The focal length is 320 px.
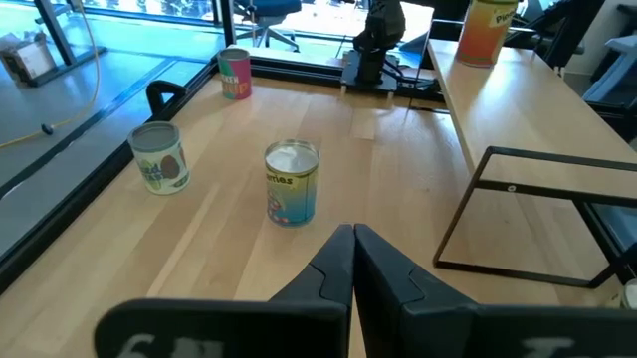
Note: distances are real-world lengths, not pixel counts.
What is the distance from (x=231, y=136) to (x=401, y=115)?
0.351 m

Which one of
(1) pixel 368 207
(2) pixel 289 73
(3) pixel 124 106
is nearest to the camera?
(1) pixel 368 207

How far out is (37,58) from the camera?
2.481m

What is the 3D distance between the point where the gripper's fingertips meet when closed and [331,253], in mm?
29

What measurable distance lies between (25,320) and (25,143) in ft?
7.222

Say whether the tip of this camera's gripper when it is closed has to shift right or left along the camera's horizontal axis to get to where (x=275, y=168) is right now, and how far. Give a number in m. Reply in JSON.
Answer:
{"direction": "left", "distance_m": 0.065}

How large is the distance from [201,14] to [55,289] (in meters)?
3.765

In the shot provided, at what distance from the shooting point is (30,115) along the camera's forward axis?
2.131 metres

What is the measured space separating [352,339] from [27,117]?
2.722 m

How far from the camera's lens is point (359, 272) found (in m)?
0.089

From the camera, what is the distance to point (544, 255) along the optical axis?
0.433m

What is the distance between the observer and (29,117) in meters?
2.110

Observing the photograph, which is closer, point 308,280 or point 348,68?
point 308,280

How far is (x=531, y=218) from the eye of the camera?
48.3 centimetres

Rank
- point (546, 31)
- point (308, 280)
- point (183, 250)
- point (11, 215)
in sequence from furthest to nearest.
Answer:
point (11, 215)
point (546, 31)
point (183, 250)
point (308, 280)

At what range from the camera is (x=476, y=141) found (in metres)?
0.357

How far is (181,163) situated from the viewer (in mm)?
458

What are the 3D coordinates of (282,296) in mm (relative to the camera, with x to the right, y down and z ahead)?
(-7, 22, 61)

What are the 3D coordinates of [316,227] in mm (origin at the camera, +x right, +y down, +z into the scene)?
(-7, 61, 443)

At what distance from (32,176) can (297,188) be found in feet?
6.607

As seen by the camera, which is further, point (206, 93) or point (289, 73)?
point (289, 73)

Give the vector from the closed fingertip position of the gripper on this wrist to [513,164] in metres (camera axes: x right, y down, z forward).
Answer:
(0.187, -0.038, 0.220)

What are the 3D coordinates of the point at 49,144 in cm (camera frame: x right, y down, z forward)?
(-164.4, -22.9, 192.3)

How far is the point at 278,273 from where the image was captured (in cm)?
38.6

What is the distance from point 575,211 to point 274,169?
475mm

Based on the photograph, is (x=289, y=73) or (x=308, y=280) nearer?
(x=308, y=280)

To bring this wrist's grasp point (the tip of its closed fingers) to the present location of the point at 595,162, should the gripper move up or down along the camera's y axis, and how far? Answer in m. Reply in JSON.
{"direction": "up", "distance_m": 0.037}
